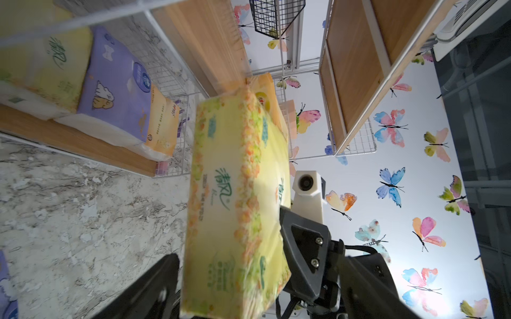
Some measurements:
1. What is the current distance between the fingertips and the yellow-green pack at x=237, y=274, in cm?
about 1.6 cm
